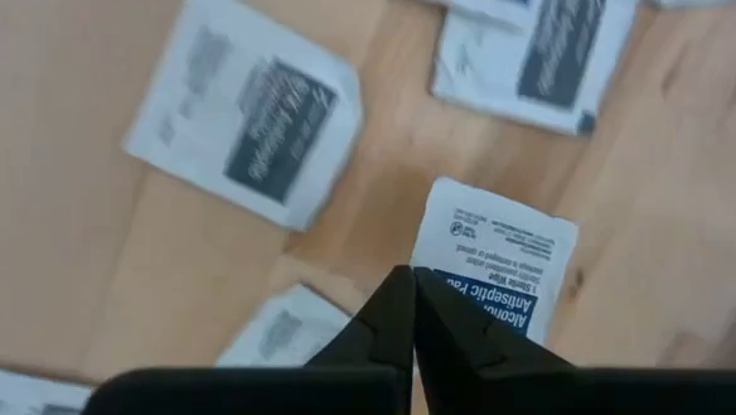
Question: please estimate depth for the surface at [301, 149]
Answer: 4.8 in

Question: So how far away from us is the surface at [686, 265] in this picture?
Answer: 5.9 in

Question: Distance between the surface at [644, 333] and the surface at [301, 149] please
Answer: 5.7 in

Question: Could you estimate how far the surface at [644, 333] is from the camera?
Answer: 6.1 in

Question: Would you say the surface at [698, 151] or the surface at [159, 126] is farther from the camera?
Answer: the surface at [698, 151]

